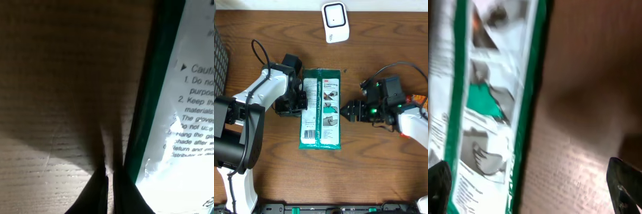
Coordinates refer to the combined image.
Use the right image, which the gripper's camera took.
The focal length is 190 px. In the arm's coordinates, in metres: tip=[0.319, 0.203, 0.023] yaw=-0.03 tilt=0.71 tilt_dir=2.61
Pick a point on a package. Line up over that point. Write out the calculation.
Package: at (485, 89)
Spot straight below the gripper: (560, 155)
Error right in the picture ≈ -0.053 m
Error up in the picture ≈ 0.041 m
Picture right, in the arm's axes = (cos(yaw), sin(yaw)) = (cos(-0.03), sin(-0.03)) = (1.000, -0.030)
Picture up, in the arm's axes = (-sin(yaw), cos(yaw)) = (0.030, 1.000)
Move = error right × picture right + error up × picture up = -0.053 × (1.000, -0.030) + 0.041 × (0.030, 1.000) = (-0.052, 0.043) m
Target = tip + move = (0.319, 0.203) + (-0.052, 0.043) = (0.267, 0.246) m
Length of the move = √((-0.052)² + 0.043²) = 0.067 m
Lined up before moving (within 0.02 m)? 0.067 ≥ 0.02, so no
